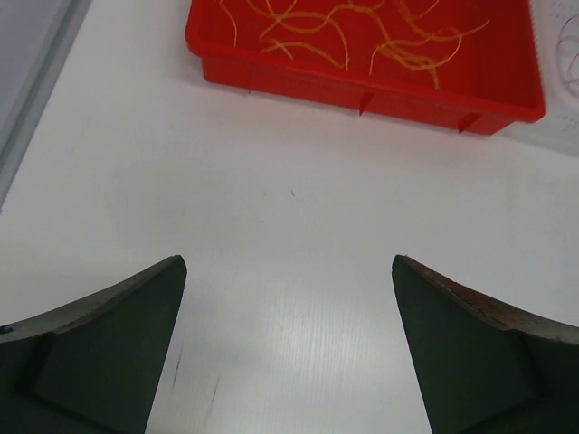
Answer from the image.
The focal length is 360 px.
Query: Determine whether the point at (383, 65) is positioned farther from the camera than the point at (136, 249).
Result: Yep.
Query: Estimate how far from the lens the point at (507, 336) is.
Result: 0.071 m.
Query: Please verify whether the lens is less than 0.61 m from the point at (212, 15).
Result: Yep.
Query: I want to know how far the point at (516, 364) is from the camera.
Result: 0.068 m.
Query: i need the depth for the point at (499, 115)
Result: 0.426 m.
